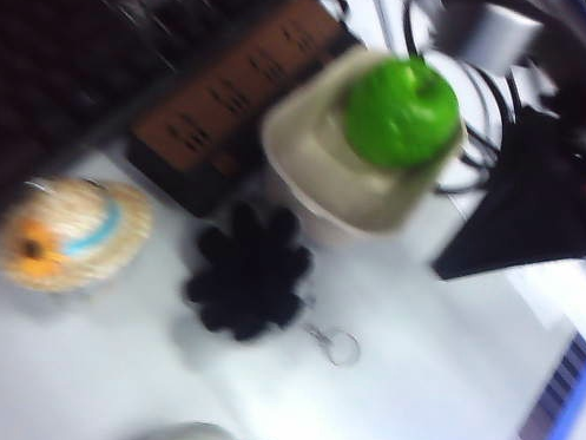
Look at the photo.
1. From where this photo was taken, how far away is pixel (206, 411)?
30.8 centimeters
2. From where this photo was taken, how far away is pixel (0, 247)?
26.8 centimeters
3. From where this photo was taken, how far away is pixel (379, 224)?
36.4 centimeters
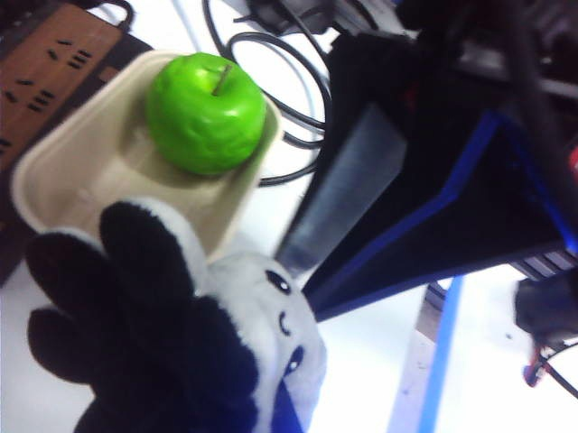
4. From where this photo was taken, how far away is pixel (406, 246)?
12.7 centimeters
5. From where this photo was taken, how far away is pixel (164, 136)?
26.9 centimeters
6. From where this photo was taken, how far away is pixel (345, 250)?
12.0 centimeters
